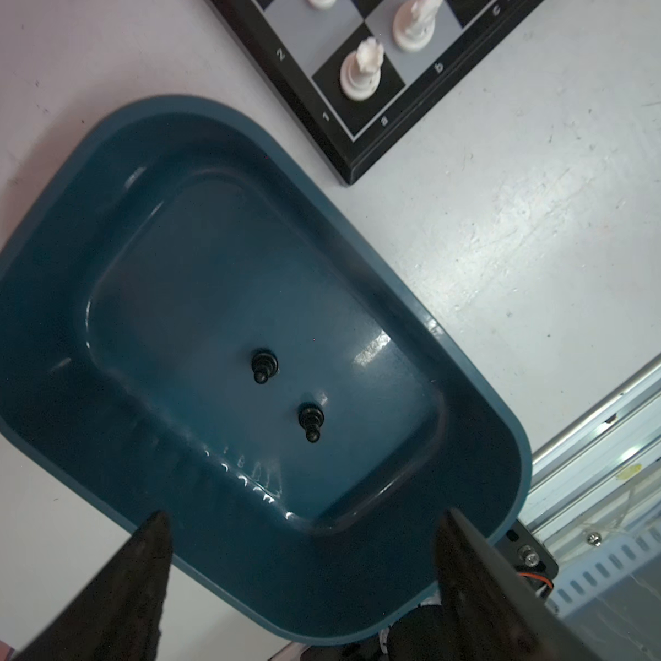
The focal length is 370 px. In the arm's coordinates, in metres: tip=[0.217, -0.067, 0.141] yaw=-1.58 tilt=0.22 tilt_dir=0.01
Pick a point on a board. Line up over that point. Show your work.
Board: at (299, 39)
Spot straight below the gripper: (296, 358)
Error right in the picture ≈ 0.002 m
Error up in the picture ≈ 0.148 m
Picture right, in the arm's axes = (cos(yaw), sin(yaw)) = (cos(-1.58), sin(-1.58)) = (-0.009, -1.000)
Picture up, in the arm's axes = (-sin(yaw), cos(yaw)) = (1.000, -0.009)
Move = error right × picture right + error up × picture up = 0.002 × (-0.009, -1.000) + 0.148 × (1.000, -0.009) = (0.148, -0.003) m
Goal = tip + move = (0.217, -0.067) + (0.148, -0.003) = (0.365, -0.070) m
Length of the move = √(0.148² + (-0.003)²) = 0.148 m
Lined up already (within 0.02 m)? 0.148 ≥ 0.02, so no
